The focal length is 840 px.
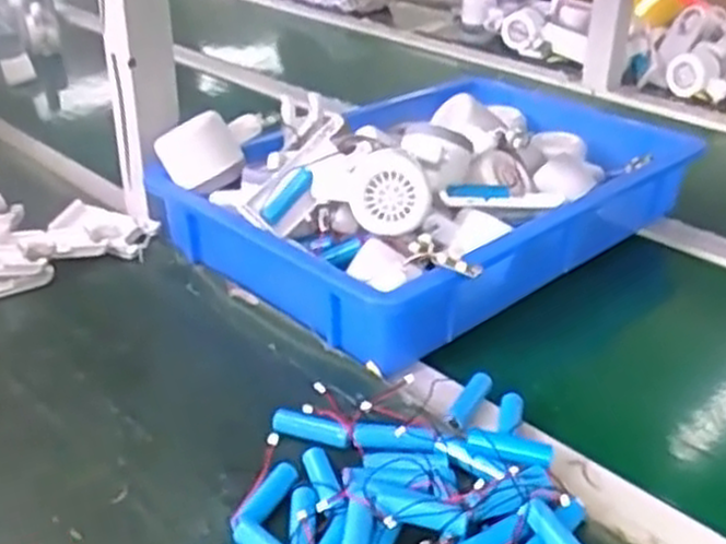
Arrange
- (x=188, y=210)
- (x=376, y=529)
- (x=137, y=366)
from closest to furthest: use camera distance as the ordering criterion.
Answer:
(x=376, y=529)
(x=137, y=366)
(x=188, y=210)

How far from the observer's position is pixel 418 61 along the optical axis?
4.594 ft

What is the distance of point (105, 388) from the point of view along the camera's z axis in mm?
562

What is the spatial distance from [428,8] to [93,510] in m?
1.254

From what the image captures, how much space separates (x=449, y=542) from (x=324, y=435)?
105 millimetres

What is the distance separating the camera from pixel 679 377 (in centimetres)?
85.4

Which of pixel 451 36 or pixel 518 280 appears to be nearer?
pixel 518 280

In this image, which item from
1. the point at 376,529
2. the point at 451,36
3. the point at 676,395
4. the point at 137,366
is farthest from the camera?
the point at 451,36

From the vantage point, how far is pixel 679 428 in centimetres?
86.9

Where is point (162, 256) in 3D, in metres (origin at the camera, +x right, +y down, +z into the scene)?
(-0.166, -0.013, 0.704)

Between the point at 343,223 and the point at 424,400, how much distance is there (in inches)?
6.80

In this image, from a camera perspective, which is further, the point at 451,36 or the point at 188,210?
the point at 451,36

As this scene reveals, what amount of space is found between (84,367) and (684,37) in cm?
94.1

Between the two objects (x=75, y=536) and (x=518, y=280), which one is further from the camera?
(x=518, y=280)

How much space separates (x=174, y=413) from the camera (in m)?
0.538

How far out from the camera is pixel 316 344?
22.90 inches

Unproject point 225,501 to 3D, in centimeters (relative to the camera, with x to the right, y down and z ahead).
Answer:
(-7.7, 12.9, 47.2)

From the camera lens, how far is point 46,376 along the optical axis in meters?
0.570

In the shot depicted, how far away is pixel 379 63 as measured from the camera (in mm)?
1435

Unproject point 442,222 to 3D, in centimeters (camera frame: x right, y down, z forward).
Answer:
(5.8, -3.6, 61.7)

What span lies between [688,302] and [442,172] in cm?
31.6

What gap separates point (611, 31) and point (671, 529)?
807 mm

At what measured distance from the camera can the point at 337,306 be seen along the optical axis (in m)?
0.557
